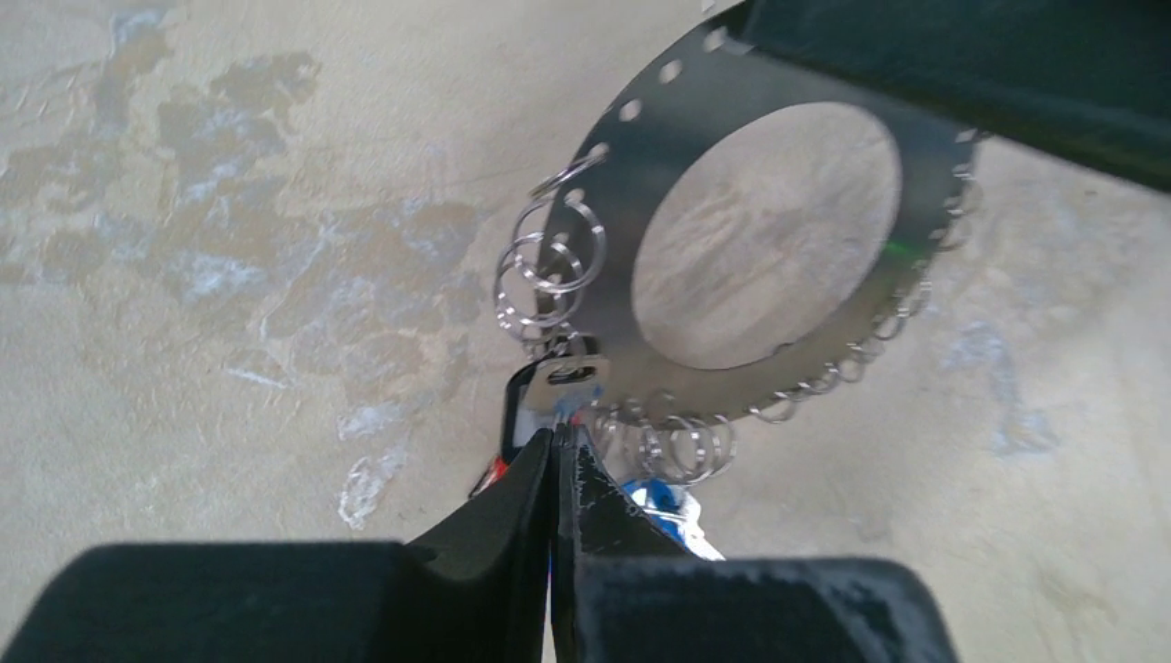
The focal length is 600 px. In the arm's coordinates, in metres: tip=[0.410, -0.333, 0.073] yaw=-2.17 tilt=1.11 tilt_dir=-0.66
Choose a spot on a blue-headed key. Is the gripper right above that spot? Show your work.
Blue-headed key: at (664, 502)
Going straight down, the gripper lands at: (549, 451)
Error right in the picture ≈ 0.040 m
Error up in the picture ≈ -0.016 m
Picture right, in the arm's axes = (cos(yaw), sin(yaw)) = (cos(-2.17), sin(-2.17)) = (-0.564, -0.826)
Picture up, in the arm's axes = (-sin(yaw), cos(yaw)) = (0.826, -0.564)
Move = error right * picture right + error up * picture up = 0.040 * (-0.564, -0.826) + (-0.016) * (0.826, -0.564) = (-0.036, -0.024) m
New position = tip + move = (0.410, -0.333) + (-0.036, -0.024) = (0.374, -0.357) m
Length of the move = sqrt((-0.036)^2 + (-0.024)^2) = 0.043 m
Lined up (within 0.02 m)? 0.043 >= 0.02, so no
